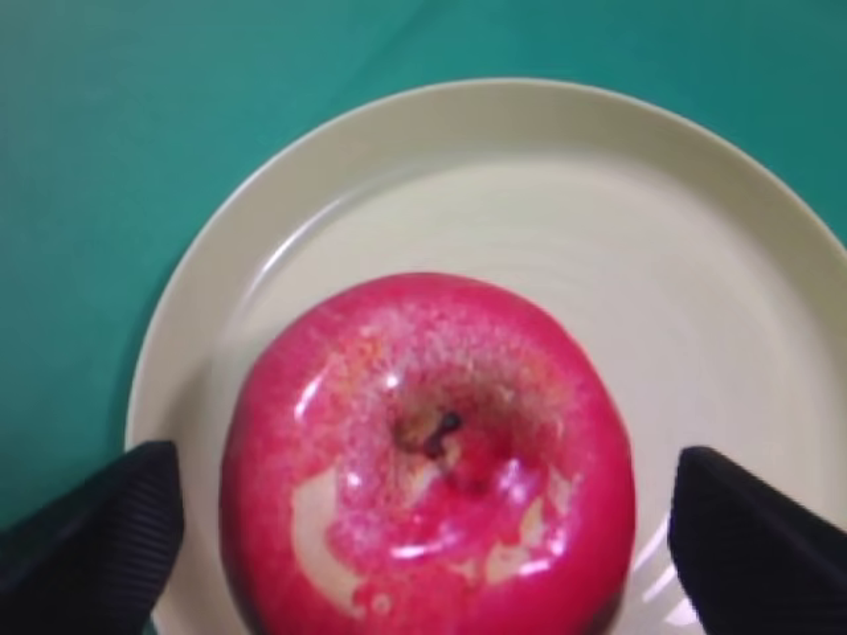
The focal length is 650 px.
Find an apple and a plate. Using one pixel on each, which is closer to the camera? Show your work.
Apple: at (428, 466), depth ≈ 10.0 cm
Plate: at (695, 278), depth ≈ 18.5 cm
Compare the depths: 10.0 < 18.5
Closer: apple
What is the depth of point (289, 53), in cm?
21.4
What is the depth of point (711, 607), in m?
0.105
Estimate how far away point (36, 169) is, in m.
0.198
